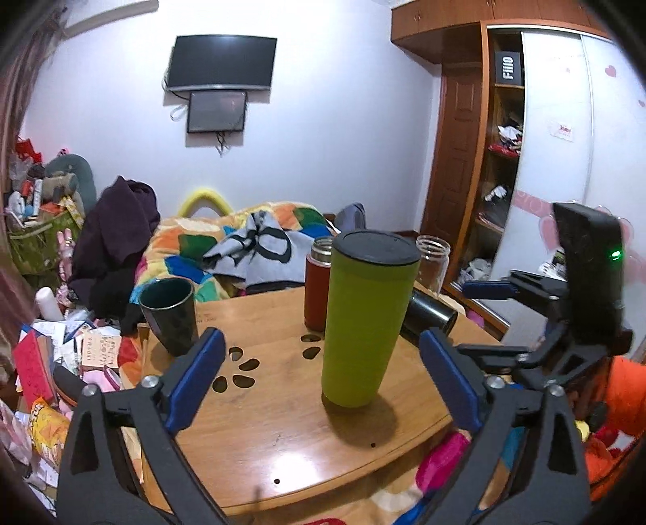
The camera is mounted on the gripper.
How much more distant from the viewpoint is the dark green mug @ (170, 315) than the wooden table @ (282, 435)? (in cm) The dark green mug @ (170, 315) sits 3.5 centimeters further back.
How much more distant from the viewpoint is point (414, 357) than the tall green cup @ (365, 319)? (in cm) Point (414, 357) sits 14.2 centimeters further back.
How much more distant from the viewpoint is point (267, 101) than point (260, 267)? (in cm) Point (267, 101) sits 94.2 centimeters further back.
